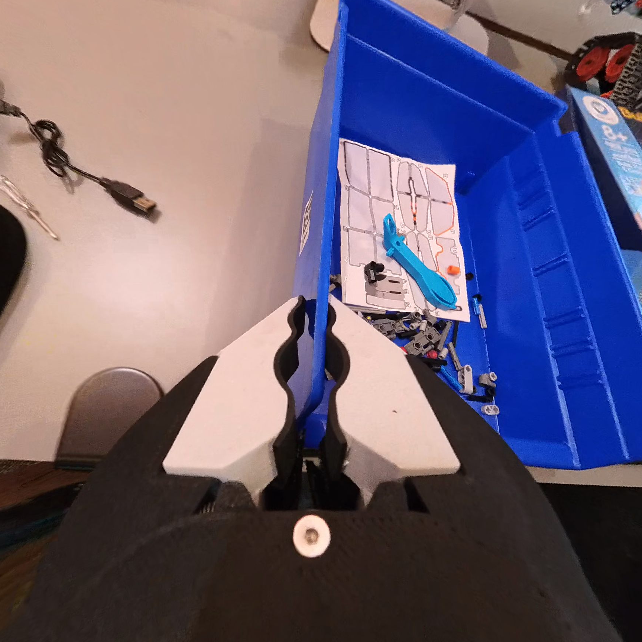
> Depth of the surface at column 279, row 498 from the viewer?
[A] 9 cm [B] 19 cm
[B]
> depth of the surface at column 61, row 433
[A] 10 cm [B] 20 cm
[B]
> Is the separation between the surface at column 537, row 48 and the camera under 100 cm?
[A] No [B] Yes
[B]
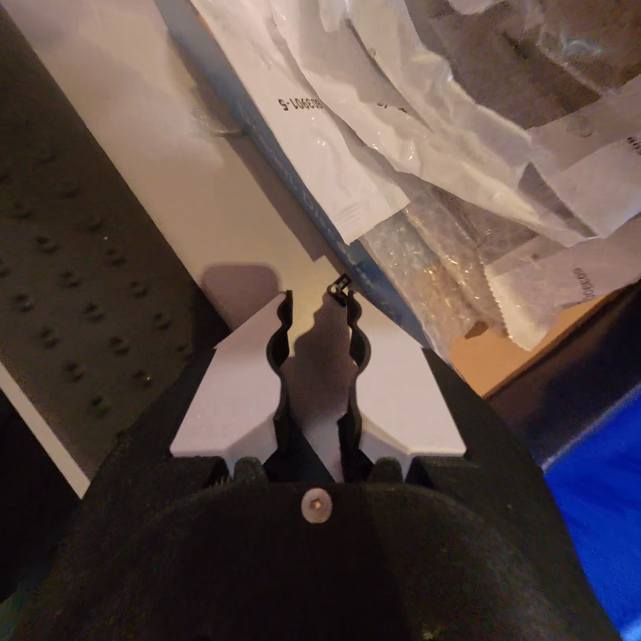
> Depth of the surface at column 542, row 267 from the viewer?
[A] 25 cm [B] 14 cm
[B]
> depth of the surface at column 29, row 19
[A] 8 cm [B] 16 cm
[B]
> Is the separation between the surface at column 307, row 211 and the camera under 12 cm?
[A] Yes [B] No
[B]
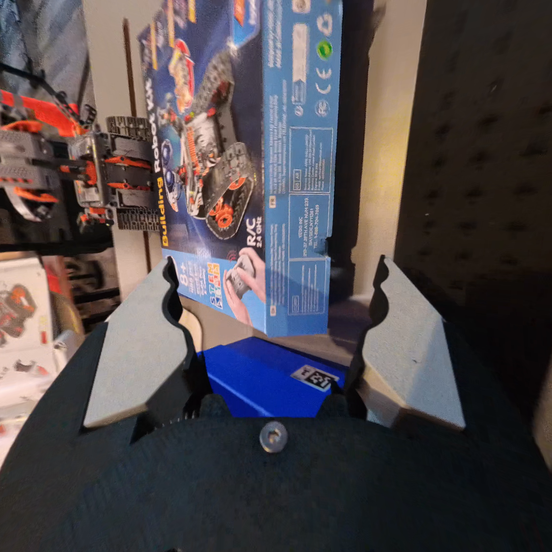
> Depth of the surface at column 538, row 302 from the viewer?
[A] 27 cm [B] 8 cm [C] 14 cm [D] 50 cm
[C]
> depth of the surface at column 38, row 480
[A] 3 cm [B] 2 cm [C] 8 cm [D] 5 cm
[D]
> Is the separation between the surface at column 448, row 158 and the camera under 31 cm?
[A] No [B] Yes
[B]
